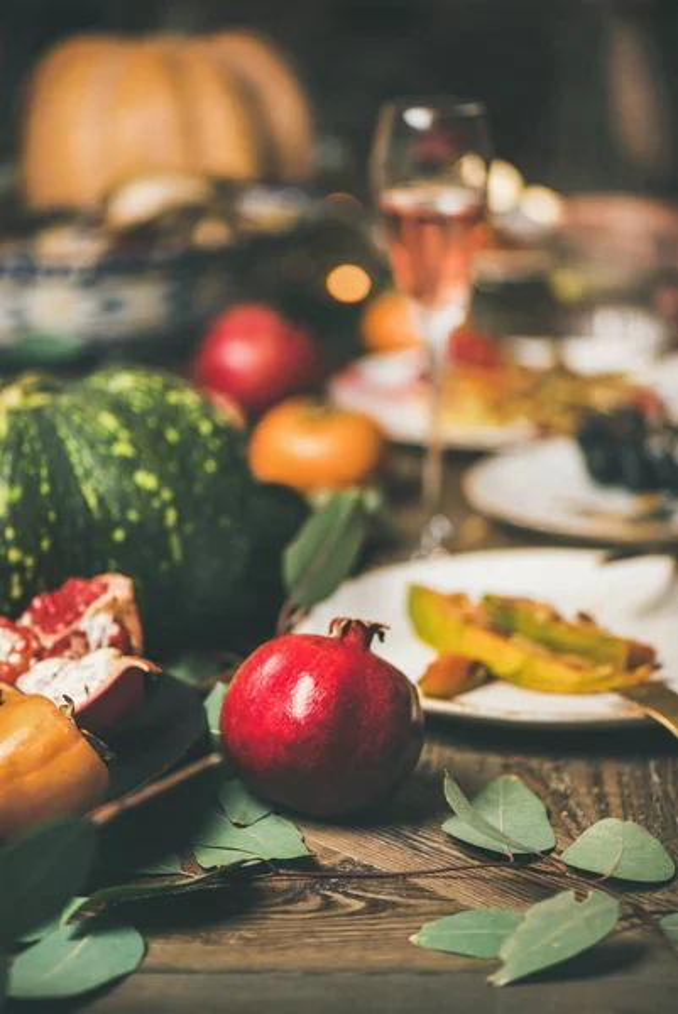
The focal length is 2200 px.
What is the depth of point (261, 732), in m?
0.87
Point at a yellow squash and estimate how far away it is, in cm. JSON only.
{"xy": [514, 648], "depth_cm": 96.3}
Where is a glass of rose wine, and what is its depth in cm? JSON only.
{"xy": [431, 242], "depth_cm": 117.4}
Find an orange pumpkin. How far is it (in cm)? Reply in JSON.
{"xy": [159, 114], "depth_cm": 183.8}
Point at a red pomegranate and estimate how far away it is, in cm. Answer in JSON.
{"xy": [322, 722], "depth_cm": 86.4}
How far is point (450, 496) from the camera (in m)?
1.27
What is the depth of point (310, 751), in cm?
86.5
